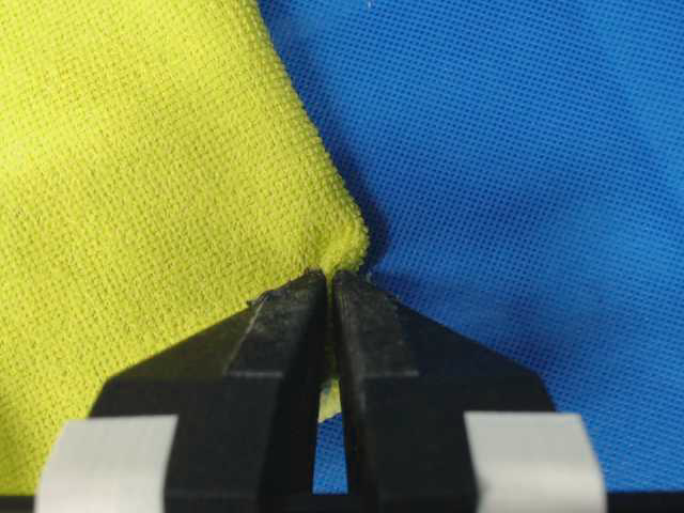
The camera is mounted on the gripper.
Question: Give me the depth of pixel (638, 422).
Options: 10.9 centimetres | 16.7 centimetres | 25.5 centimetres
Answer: 16.7 centimetres

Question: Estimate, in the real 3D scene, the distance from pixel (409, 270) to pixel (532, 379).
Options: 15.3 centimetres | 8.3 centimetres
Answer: 8.3 centimetres

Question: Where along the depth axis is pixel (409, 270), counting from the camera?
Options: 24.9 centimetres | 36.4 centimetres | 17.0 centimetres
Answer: 17.0 centimetres

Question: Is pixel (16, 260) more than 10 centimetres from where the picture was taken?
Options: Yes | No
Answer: Yes

